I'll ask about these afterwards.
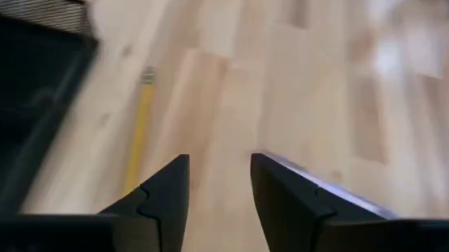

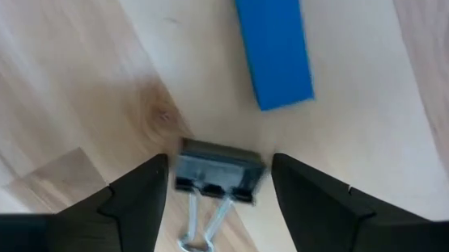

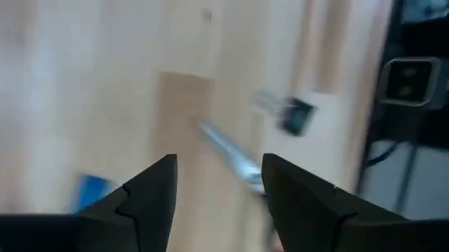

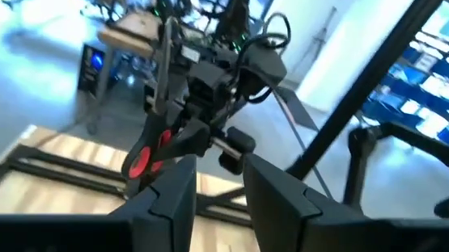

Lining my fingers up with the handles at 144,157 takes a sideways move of 8 cm to the left.
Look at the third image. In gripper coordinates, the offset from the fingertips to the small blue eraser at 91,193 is 9 cm to the left, 7 cm down and 8 cm forward.
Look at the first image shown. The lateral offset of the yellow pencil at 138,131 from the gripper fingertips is 6 cm to the left.
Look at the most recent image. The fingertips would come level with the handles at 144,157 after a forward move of 19 cm.
